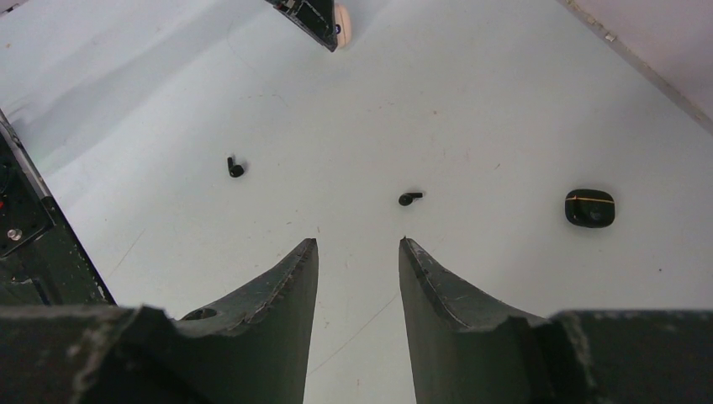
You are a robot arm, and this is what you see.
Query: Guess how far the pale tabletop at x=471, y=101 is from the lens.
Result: 47.2 centimeters
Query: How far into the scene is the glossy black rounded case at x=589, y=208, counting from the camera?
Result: 41.1 centimeters
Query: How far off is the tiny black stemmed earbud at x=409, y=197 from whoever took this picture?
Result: 43.4 centimeters
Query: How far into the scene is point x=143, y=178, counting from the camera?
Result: 46.2 centimeters
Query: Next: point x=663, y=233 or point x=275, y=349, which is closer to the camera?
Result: Point x=275, y=349
